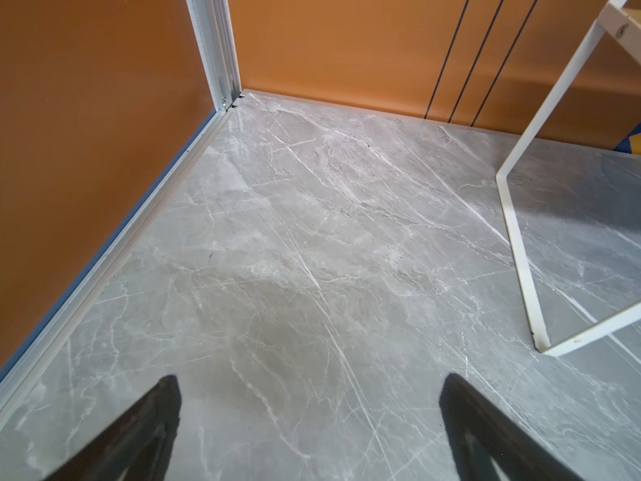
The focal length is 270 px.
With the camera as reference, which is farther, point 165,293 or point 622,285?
point 622,285

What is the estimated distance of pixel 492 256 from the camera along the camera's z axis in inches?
10.83

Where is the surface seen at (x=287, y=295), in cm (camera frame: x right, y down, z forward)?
(-3.0, 4.6, 24.1)

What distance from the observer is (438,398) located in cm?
20.3

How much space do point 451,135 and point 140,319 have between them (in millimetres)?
425

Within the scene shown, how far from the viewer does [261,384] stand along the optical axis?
0.201 meters

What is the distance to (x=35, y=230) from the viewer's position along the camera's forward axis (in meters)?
0.223

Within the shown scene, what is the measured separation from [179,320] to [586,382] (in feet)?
1.066

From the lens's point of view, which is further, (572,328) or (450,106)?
(450,106)

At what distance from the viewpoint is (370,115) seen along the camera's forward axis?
0.408 metres

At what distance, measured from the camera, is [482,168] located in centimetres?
35.0

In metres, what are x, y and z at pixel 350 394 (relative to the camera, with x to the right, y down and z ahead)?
(0.021, 0.106, 0.201)

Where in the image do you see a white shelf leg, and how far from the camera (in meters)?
(521, 249), 0.279 meters

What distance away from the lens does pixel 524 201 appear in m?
0.320

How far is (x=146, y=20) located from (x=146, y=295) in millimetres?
290

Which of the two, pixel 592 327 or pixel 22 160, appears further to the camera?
pixel 22 160

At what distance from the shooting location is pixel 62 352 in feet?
0.673

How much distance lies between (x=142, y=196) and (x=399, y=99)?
0.397 meters
